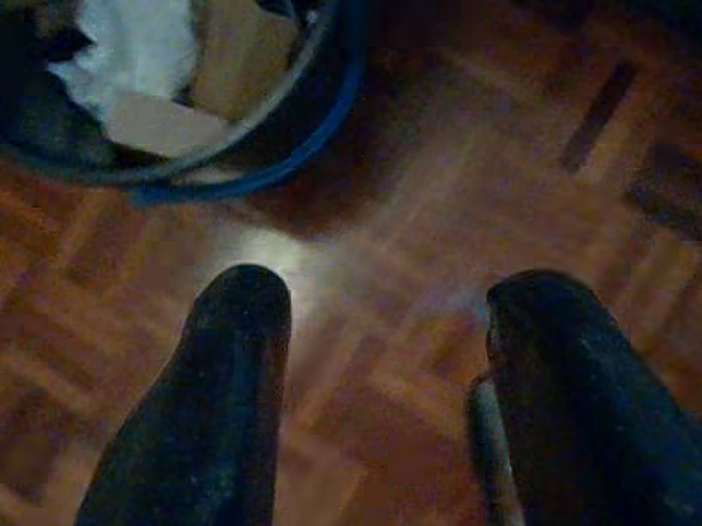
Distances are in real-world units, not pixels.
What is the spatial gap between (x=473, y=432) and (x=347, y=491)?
14.4 cm

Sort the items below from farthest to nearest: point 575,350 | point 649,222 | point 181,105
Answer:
point 649,222 → point 181,105 → point 575,350

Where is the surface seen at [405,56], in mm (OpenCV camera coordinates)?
(56, -211, 627)

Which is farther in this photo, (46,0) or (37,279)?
(37,279)

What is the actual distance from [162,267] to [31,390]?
204mm

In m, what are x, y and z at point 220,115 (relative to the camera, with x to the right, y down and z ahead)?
(-0.096, -0.109, 0.451)

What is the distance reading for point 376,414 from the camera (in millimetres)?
633

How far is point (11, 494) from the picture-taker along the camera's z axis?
0.672 meters

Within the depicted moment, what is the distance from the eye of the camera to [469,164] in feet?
2.046

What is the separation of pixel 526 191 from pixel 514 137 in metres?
0.056

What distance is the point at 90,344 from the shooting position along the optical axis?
2.180 ft

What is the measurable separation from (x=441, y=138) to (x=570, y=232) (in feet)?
0.527

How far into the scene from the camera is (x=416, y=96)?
0.628m

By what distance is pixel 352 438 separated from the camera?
635 millimetres

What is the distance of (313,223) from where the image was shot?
64.2 centimetres

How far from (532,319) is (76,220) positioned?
2.187 ft

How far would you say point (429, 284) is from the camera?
2.069 feet

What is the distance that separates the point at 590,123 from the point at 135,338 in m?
0.525

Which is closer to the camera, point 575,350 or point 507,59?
point 575,350

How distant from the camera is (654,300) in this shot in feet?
2.007

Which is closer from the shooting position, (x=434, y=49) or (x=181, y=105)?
(x=181, y=105)

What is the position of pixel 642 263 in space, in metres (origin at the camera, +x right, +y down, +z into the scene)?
(0.290, 0.000, 0.612)

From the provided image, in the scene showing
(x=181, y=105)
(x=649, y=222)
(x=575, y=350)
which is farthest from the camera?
(x=649, y=222)
